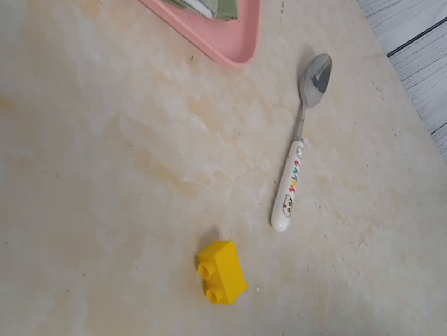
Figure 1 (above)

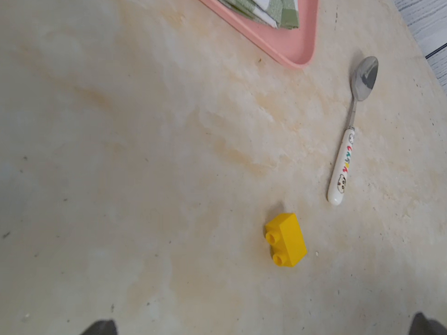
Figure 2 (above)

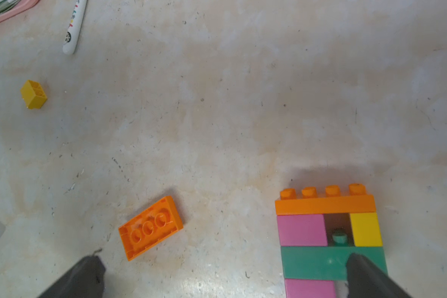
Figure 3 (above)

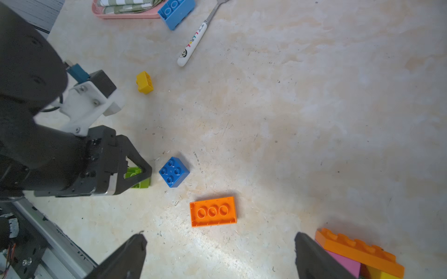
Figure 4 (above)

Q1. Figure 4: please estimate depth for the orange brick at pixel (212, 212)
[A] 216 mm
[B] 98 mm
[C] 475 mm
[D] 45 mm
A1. A

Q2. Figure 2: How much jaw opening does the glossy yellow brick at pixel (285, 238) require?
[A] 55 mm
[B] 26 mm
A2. B

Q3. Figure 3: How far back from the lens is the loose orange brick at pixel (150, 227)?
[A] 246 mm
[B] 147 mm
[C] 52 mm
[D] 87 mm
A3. A

